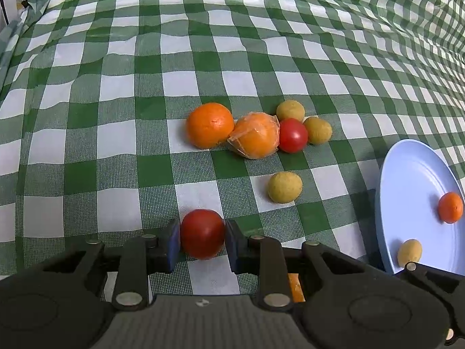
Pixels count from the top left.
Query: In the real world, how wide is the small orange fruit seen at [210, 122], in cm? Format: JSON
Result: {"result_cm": 3.8}
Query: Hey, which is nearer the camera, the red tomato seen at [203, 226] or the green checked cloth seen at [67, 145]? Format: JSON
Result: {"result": "red tomato"}
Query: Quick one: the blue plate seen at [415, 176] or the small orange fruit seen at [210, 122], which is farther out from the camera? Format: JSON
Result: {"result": "blue plate"}
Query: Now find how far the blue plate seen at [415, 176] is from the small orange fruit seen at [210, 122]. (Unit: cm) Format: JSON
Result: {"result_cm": 25.3}
